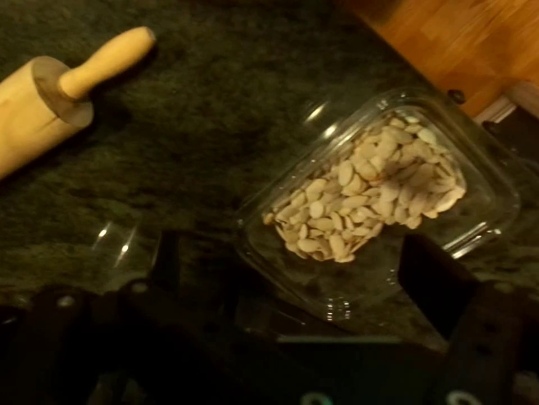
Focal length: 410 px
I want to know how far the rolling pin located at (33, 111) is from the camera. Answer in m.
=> The depth is 0.306 metres.
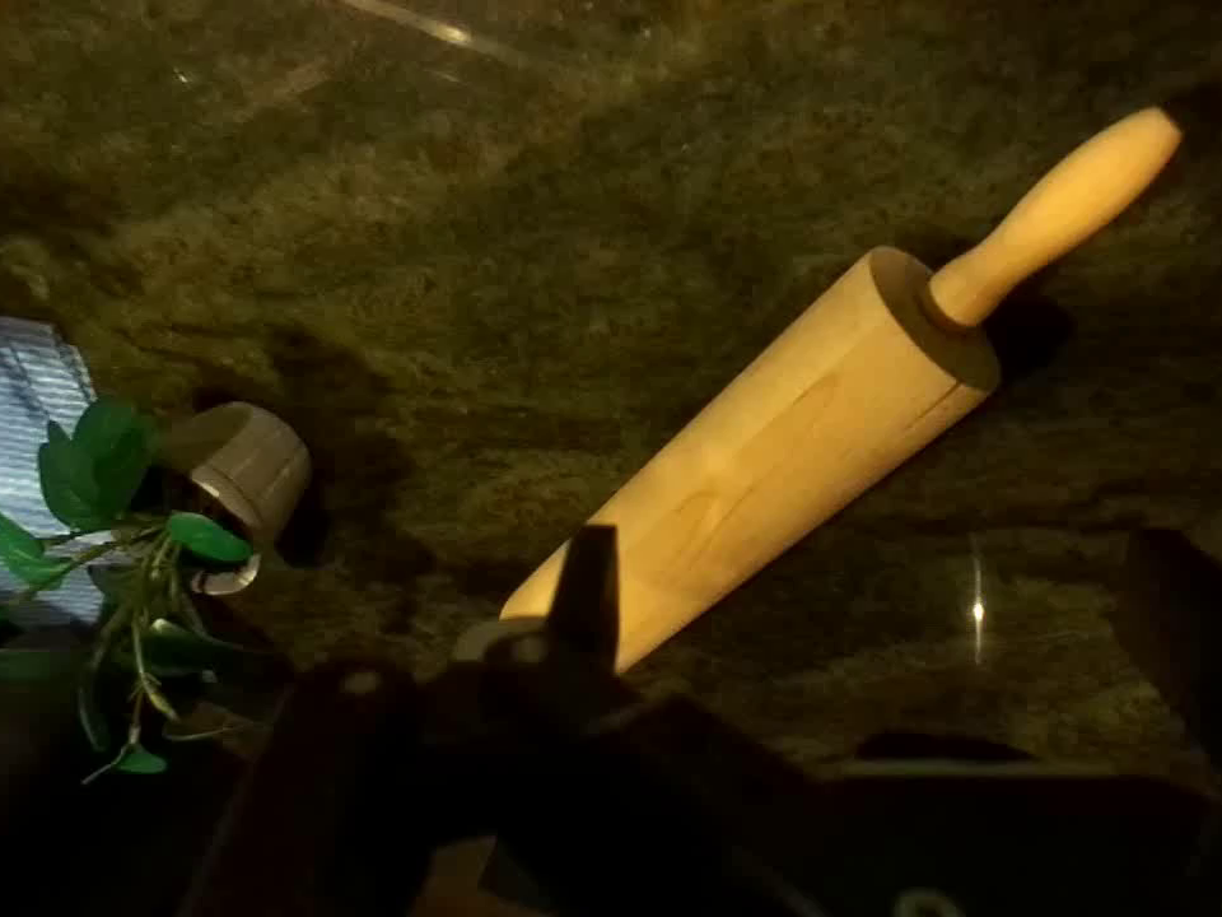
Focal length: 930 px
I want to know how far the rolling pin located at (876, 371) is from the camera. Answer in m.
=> The depth is 0.295 metres.
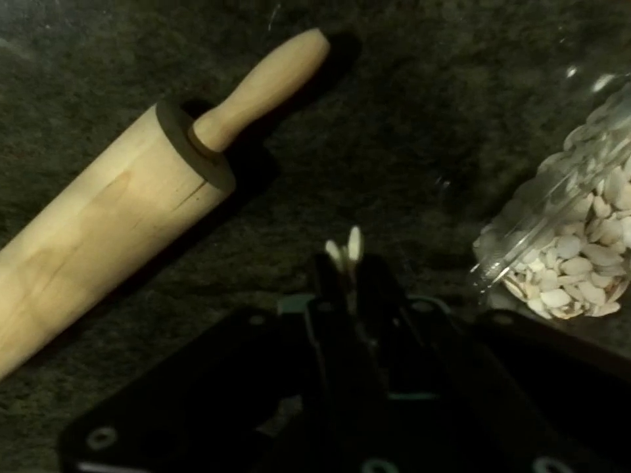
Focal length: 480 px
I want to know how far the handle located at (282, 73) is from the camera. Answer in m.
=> The depth is 0.235 metres.
